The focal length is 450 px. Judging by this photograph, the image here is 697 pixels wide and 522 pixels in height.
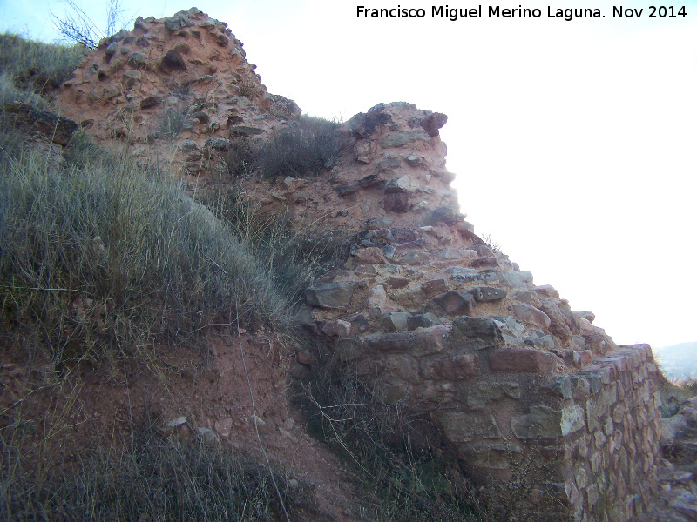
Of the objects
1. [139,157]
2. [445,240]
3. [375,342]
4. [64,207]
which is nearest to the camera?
[64,207]

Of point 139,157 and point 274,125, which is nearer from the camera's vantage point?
point 139,157

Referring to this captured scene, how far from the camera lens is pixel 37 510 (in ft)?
5.10

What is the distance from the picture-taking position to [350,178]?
4.67m

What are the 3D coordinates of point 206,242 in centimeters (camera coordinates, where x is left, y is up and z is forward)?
(91, 12, 290)

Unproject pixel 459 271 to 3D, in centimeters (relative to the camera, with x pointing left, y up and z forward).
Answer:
(-80, -8, 325)

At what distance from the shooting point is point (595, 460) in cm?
260

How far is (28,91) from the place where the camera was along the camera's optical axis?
5.39m

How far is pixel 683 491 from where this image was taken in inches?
136

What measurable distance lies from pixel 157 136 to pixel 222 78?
155 cm

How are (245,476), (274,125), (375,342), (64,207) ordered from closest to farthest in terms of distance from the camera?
(245,476), (64,207), (375,342), (274,125)

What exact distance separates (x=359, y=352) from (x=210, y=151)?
11.0 feet

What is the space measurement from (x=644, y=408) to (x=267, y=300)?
3236mm

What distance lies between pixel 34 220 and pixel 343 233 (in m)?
2.44

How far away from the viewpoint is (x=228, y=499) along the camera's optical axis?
71.5 inches

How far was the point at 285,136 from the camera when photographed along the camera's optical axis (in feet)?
17.1

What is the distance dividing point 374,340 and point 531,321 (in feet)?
3.38

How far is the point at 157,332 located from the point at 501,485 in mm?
1928

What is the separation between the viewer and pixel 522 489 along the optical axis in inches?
89.2

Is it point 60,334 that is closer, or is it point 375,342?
point 60,334

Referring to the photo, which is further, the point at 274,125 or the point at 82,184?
the point at 274,125

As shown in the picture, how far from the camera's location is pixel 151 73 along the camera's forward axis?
234 inches

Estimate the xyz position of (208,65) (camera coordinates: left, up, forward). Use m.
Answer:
(1.97, 2.75, 6.32)
